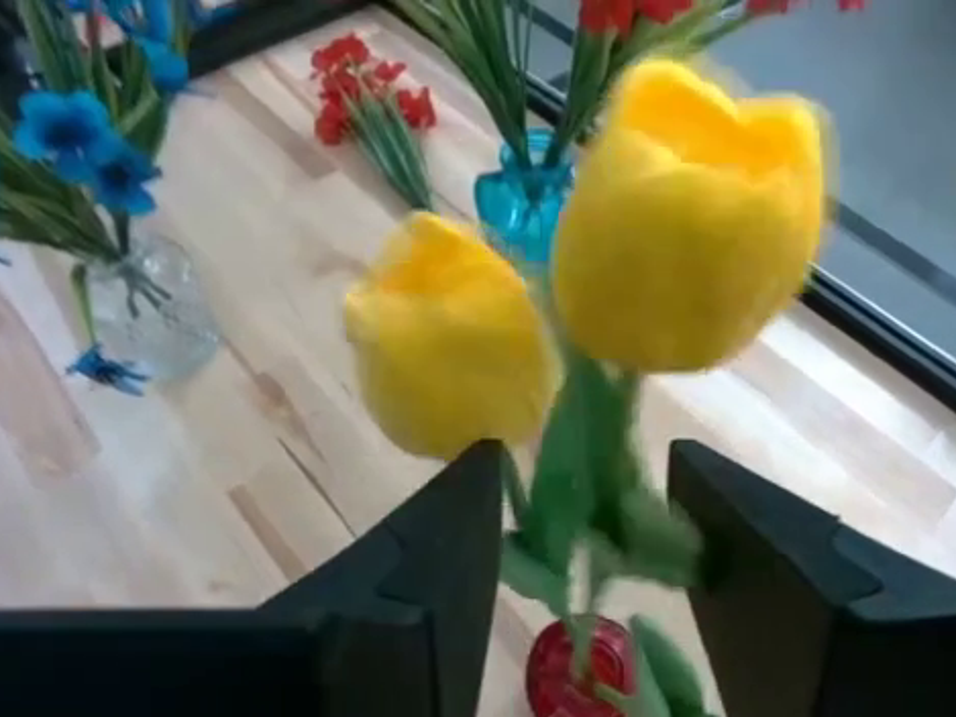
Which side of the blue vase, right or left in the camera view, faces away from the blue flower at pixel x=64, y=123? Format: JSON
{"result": "right"}
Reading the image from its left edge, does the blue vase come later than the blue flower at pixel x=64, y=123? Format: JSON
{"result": "yes"}
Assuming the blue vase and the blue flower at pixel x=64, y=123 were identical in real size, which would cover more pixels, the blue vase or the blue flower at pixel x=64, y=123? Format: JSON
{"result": "the blue flower"}
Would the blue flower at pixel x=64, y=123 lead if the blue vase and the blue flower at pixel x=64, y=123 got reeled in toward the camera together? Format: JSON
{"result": "yes"}
